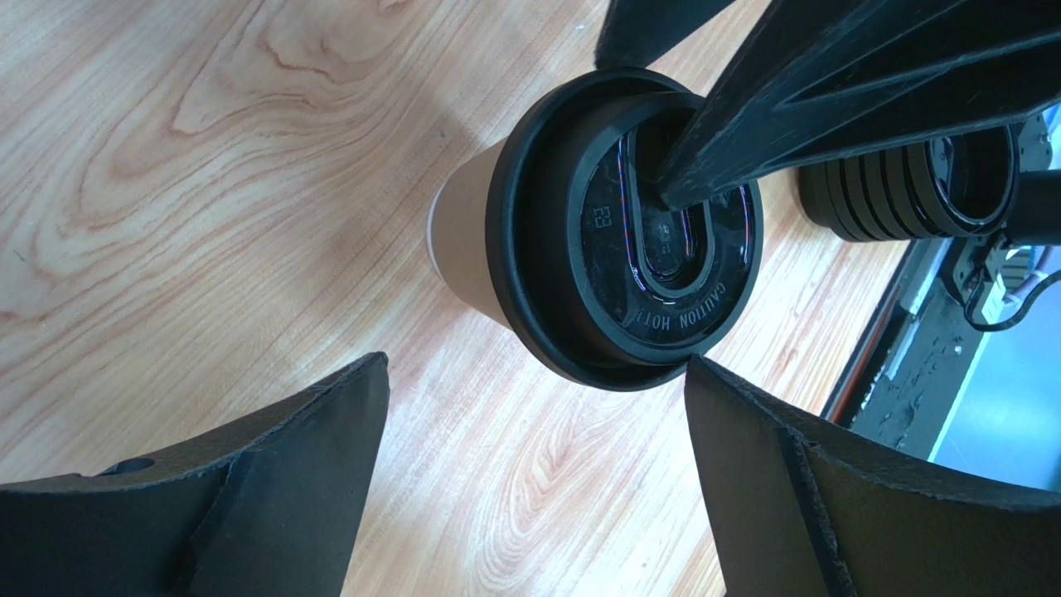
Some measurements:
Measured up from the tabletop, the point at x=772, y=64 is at 5.6 inches.
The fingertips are 3.3 inches off the tabletop.
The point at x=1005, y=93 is 6.3 inches above the tabletop.
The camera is 8.2 inches above the tabletop.
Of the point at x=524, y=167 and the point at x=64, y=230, the point at x=64, y=230 is lower.
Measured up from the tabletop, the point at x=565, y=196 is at 4.2 inches.
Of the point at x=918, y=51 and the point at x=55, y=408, the point at x=55, y=408 is lower.
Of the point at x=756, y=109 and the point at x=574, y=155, the point at x=574, y=155 is lower.
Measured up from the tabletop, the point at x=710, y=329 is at 4.3 inches.
